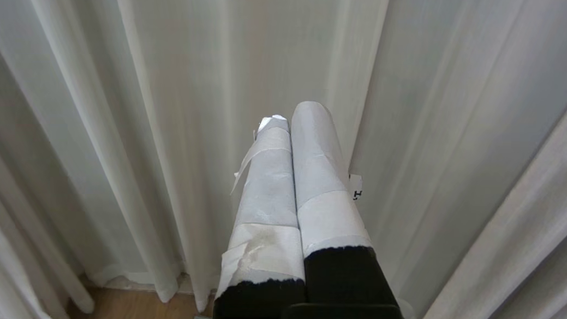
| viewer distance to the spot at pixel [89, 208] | 34.3 inches |
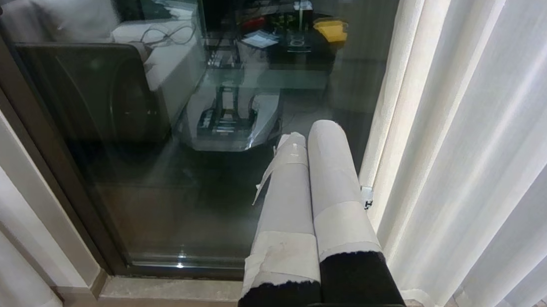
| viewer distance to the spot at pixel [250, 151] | 33.4 inches |
